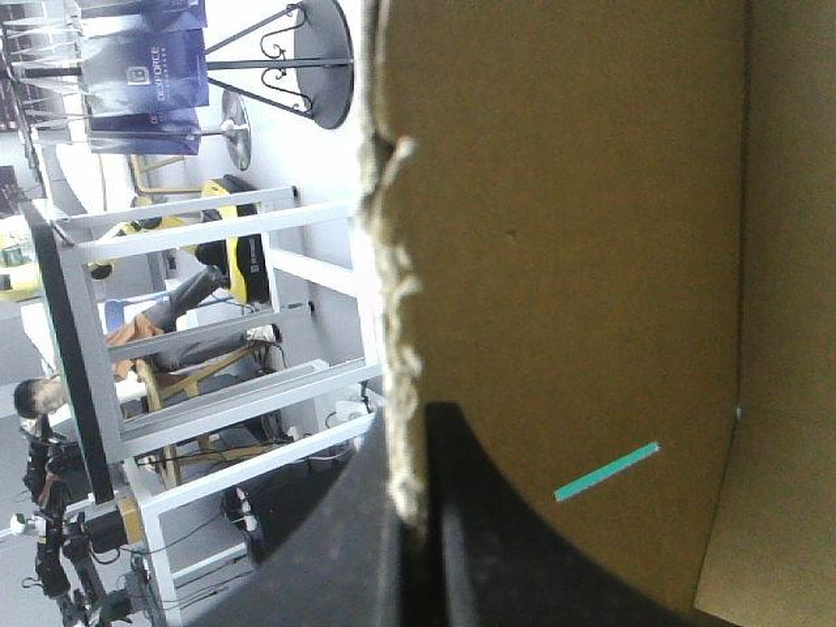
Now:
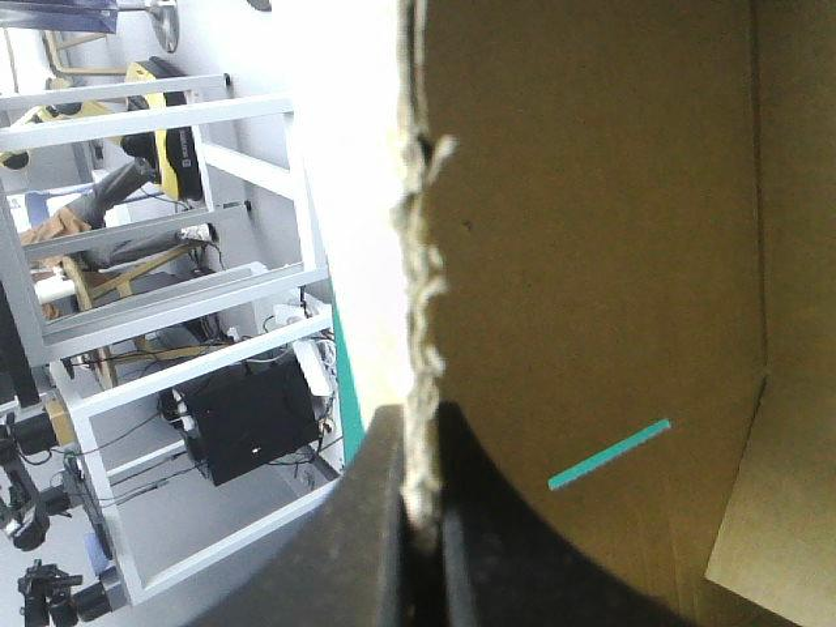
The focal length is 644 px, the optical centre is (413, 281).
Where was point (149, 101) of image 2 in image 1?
[222, 213]
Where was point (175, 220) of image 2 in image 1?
[242, 322]
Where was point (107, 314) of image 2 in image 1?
[176, 412]
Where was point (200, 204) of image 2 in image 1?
[266, 306]
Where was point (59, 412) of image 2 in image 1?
[130, 509]
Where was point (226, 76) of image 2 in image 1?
[294, 188]
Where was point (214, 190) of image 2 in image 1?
[280, 292]
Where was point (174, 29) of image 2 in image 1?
[246, 149]
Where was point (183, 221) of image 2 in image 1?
[249, 323]
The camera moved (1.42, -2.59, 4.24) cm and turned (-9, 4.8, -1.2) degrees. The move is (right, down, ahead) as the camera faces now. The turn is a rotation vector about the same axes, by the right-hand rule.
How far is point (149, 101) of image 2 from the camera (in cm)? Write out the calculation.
Match in image 1: (222, 213)
Lens distortion: small
Without the rotation = (222, 213) rotated by (9, -4.8, 1.2) degrees = (157, 100)
Parallax in x = 157 − 149 = 8 px, too small to triangulate
Estimated depth ≈ 298.6 cm
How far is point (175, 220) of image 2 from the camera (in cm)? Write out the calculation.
Match in image 1: (242, 322)
Lens distortion: small
Without the rotation = (242, 322) rotated by (9, -4.8, 1.2) degrees = (182, 216)
Parallax in x = 182 − 175 = 7 px, too small to triangulate
Estimated depth ≈ 306.9 cm
